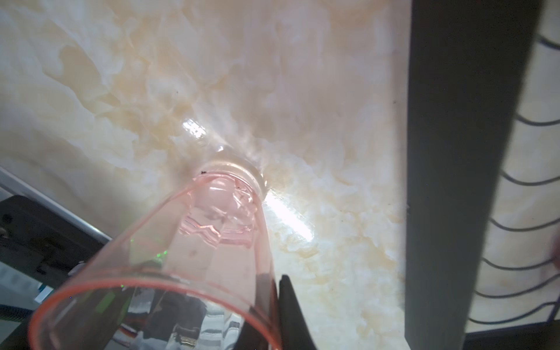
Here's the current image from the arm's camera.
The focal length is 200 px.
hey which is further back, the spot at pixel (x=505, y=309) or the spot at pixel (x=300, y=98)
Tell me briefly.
The spot at pixel (x=505, y=309) is deeper.
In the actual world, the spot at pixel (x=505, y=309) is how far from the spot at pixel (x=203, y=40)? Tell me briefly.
~14.3 inches
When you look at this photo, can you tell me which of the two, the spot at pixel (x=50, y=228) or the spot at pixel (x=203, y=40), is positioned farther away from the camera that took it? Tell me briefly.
That would be the spot at pixel (x=50, y=228).
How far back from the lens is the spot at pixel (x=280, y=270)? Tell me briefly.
Estimated at 7.4 inches.
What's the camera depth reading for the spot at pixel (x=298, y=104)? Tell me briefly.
5.0 inches, roughly.
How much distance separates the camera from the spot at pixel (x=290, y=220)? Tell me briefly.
Its depth is about 6.4 inches.
